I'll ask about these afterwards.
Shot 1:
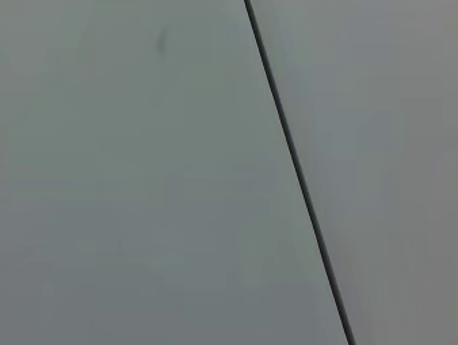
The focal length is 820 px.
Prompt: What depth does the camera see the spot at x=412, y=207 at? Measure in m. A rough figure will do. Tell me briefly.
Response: Somewhere near 0.30m.

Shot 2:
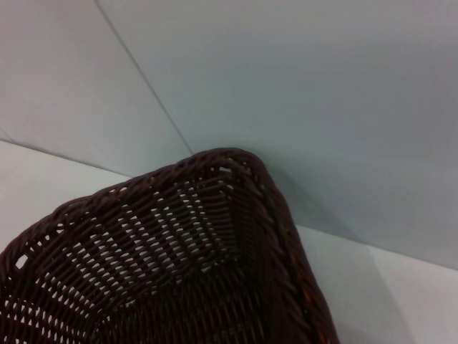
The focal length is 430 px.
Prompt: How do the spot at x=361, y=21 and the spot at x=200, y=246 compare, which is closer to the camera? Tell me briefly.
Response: The spot at x=361, y=21.

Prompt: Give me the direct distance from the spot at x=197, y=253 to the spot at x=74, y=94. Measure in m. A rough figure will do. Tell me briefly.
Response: About 0.18m apart.

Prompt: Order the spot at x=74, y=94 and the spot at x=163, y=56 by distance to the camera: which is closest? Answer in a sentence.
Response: The spot at x=163, y=56 is closer.

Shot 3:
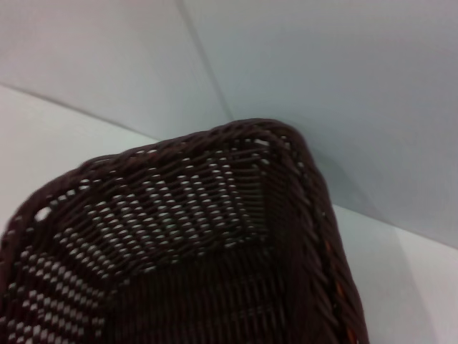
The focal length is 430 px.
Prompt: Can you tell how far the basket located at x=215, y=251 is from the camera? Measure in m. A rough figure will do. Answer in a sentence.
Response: It's 0.39m away.

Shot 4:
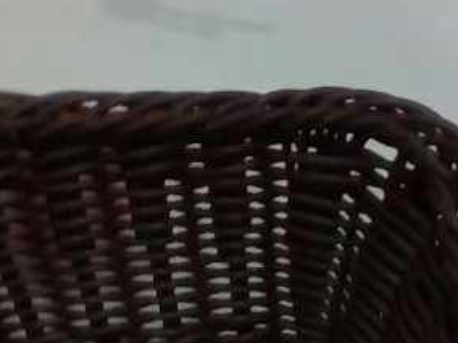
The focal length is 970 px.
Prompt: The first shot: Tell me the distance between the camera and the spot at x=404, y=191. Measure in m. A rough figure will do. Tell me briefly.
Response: 0.30m or so.

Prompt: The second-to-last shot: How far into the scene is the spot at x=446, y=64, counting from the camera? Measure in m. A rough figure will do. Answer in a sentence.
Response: That's 0.20m.

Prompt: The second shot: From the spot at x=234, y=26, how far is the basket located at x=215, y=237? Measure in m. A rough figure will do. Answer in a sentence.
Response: The distance is about 0.19m.

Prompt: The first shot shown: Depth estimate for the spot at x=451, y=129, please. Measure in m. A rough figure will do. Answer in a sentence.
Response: It's 0.31m away.

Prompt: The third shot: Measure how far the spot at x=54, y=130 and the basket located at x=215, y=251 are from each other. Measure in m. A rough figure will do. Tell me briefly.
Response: Around 0.29m, point to point.

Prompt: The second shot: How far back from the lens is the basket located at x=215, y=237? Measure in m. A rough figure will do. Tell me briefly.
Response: 0.37m or so.

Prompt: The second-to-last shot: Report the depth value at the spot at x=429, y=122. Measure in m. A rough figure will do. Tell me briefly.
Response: Roughly 0.23m from the viewpoint.

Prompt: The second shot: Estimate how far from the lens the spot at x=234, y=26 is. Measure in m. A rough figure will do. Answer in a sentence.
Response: That's 0.23m.

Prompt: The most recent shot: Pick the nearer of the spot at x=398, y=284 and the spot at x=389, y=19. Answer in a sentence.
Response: The spot at x=398, y=284 is nearer the lens.

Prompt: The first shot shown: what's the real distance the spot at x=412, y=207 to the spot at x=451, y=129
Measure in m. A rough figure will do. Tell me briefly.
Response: Straight line: 0.03m.

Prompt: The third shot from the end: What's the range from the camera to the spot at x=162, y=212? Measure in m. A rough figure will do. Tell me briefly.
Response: Close to 0.34m.

